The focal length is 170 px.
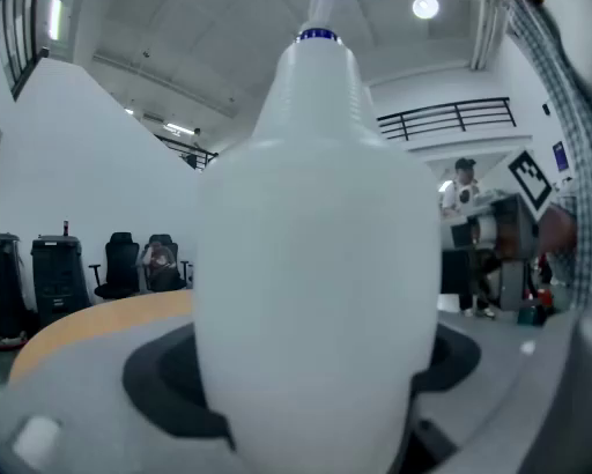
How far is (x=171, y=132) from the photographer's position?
14.209ft

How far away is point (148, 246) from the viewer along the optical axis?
1877 millimetres

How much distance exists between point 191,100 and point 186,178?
321.5 cm

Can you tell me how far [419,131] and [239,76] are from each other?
4.320m

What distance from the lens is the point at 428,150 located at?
8.053ft

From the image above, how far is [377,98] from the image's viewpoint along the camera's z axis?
296.3cm

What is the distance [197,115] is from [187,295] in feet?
19.398

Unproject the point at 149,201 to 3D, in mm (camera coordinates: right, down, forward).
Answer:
(-2037, -454, 1990)

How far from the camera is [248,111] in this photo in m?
4.337

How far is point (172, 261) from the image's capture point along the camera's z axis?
210.8 centimetres

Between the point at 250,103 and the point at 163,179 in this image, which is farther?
the point at 250,103

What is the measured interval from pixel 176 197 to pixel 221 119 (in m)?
3.986

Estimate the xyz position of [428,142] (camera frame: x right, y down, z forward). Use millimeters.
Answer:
(2363, -1645, 2379)

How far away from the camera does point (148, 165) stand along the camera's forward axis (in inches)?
75.99

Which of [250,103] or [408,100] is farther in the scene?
[250,103]

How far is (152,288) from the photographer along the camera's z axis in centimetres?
174.7

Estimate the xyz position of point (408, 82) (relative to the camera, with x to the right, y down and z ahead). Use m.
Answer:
(2.448, -3.307, 2.523)

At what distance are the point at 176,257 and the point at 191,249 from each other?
1.208 ft

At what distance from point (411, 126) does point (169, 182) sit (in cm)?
437.8

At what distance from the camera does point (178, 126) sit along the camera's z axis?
4486 mm
